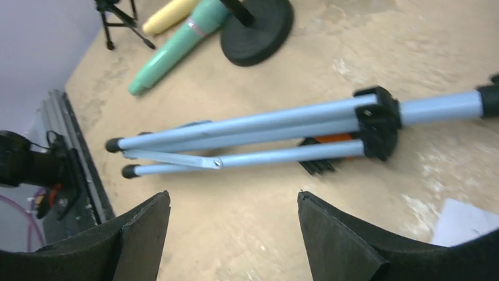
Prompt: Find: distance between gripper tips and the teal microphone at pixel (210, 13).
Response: About 0.335 m.

